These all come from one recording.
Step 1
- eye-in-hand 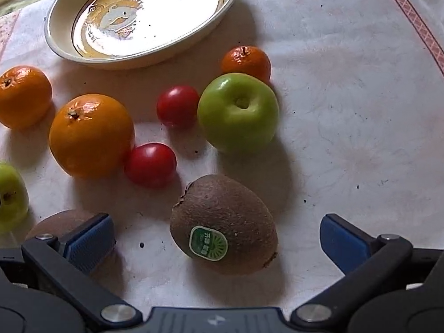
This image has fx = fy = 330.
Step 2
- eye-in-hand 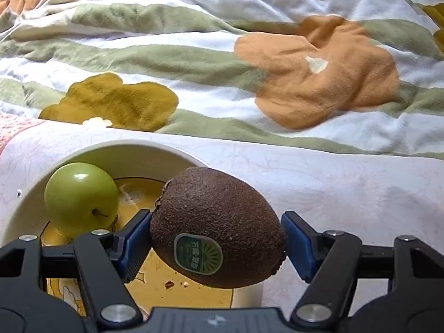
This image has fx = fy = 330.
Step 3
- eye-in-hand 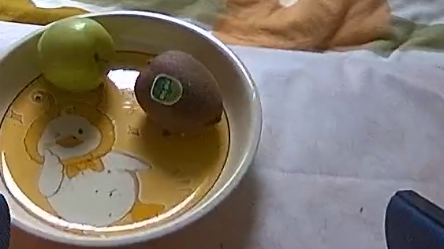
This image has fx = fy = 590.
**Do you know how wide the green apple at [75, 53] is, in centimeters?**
Best guess: 5.5 centimeters.

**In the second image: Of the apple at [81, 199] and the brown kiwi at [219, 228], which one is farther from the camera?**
The apple is further away.

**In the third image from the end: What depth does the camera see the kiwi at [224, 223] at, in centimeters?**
Roughly 16.5 centimeters.

